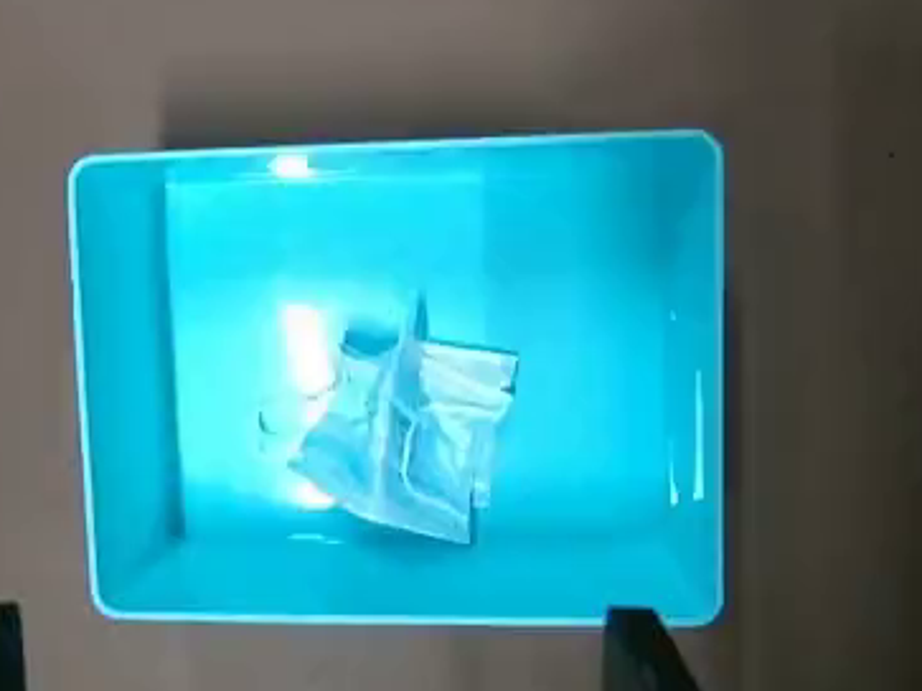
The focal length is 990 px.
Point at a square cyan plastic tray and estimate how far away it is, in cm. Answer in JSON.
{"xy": [224, 265], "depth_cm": 59.8}
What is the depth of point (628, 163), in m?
0.549
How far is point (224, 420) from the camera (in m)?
0.605
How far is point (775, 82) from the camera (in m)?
0.553
